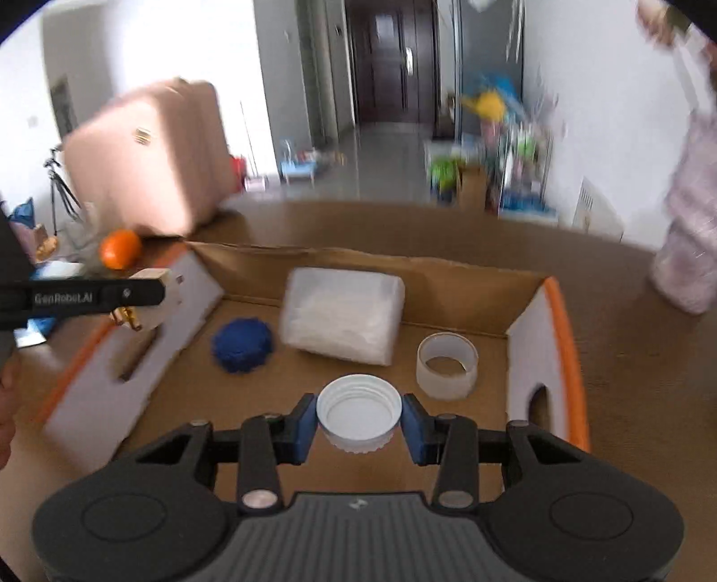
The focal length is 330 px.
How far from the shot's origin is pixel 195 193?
409 millimetres

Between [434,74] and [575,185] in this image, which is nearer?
[575,185]

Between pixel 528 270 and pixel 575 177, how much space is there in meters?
1.20

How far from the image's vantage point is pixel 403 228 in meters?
0.41

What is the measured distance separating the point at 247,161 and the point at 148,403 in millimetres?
2838

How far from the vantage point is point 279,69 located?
84.85 inches

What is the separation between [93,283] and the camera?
0.13 metres

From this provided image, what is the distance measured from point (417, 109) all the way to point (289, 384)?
179.35 inches

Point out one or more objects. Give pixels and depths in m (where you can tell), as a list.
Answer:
- tape roll [447, 366]
- cardboard box [448, 278]: 0.234 m
- white lid [358, 413]: 0.124 m

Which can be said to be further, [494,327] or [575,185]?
[575,185]

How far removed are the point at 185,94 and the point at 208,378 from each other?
1.270 ft

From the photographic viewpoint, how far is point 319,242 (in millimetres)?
398

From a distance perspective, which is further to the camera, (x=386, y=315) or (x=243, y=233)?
(x=243, y=233)

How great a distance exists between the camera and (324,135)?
11.173 ft

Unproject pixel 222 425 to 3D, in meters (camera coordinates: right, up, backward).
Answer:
(-0.103, -0.077, -0.226)

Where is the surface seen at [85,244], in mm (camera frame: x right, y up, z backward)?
(-452, 130, -397)

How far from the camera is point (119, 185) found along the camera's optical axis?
0.38m

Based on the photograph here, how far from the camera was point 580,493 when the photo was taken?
5.0 cm
